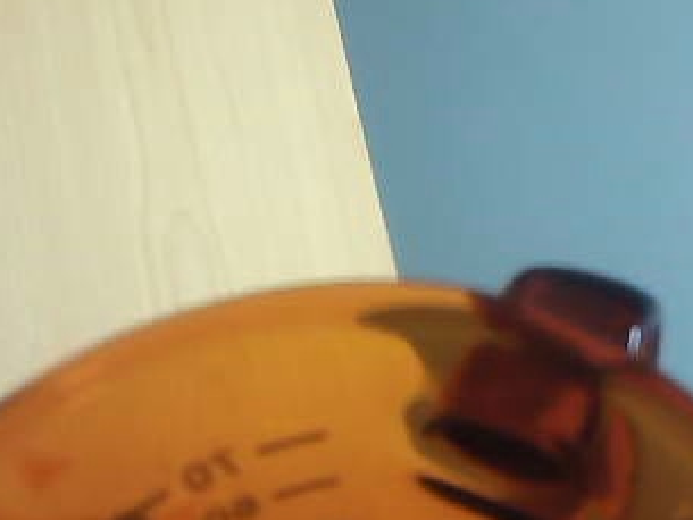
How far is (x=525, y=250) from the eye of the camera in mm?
622

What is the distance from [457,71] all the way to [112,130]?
0.24 meters

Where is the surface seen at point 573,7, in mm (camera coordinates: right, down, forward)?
(134, -151, 597)

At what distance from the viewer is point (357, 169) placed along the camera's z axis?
0.66 m

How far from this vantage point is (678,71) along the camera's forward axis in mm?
565

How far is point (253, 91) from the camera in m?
0.58

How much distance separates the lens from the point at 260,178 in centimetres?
56.7

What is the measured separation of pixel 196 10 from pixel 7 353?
0.735ft

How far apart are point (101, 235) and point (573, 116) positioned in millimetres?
284

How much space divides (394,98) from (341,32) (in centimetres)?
6.0

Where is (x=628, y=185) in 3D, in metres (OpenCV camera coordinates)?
(0.163, -0.043, 0.585)

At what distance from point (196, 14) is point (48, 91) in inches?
4.85

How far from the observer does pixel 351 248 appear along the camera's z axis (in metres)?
0.63

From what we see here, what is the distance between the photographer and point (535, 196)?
2.023 ft

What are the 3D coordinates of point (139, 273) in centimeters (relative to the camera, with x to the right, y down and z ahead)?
(-8.9, 0.5, 47.5)

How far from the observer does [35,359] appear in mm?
418

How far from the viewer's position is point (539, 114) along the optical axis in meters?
0.61
